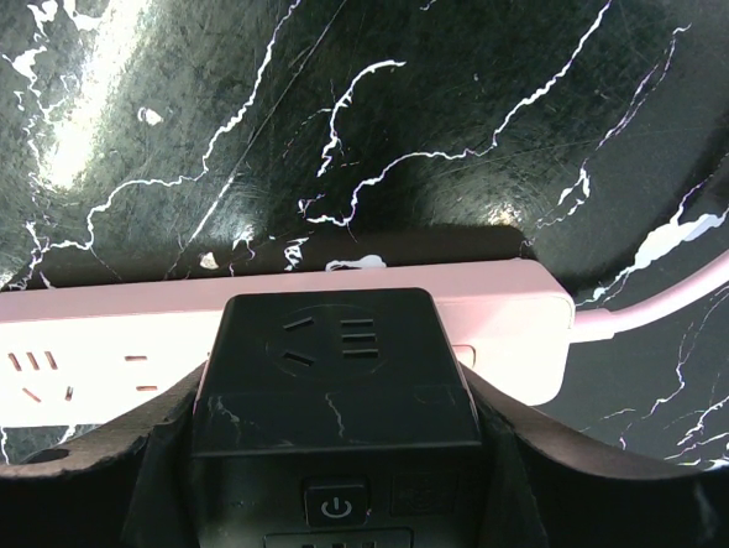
If columns are counted from the image's right edge, is the black cube socket adapter's column number minus the pink power strip's positive or negative?
1: positive 2: negative
=> 2: negative
Viewed from the camera, which direction does the black cube socket adapter move if it trades places with the pink power strip: left or right?
1: left 2: right
=> 1: left
